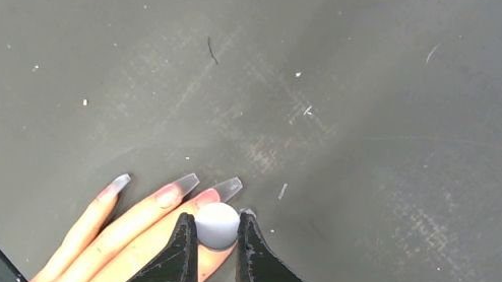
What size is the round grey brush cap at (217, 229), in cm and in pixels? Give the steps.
Physical size ≈ 1.5 cm
Edges: (217, 203), (217, 250)
Size in pixels = 250 - 203 = 47 px
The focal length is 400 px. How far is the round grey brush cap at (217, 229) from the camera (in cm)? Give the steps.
Depth = focal length * physical size / size in pixels = 400 * 1.5 / 47 = 12.8 cm
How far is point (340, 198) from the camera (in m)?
0.18
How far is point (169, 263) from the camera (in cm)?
9.7
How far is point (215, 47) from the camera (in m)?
0.19
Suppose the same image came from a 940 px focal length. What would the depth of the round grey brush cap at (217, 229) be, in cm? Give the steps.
Depth = focal length * physical size / size in pixels = 940 * 1.5 / 47 = 30.0 cm
